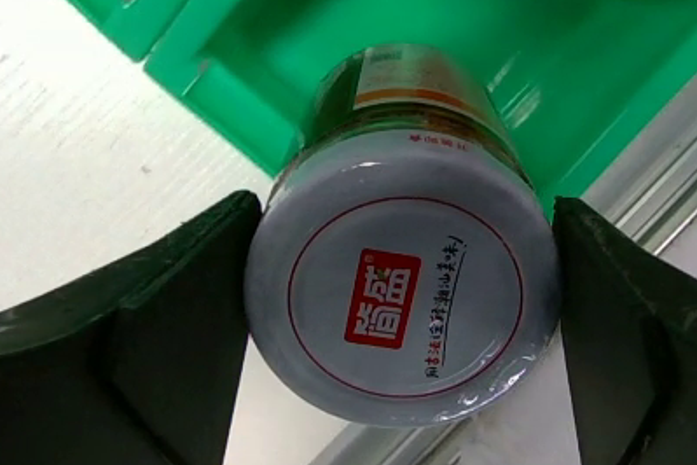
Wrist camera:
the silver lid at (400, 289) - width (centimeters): 5.5
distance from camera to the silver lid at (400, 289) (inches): 4.7
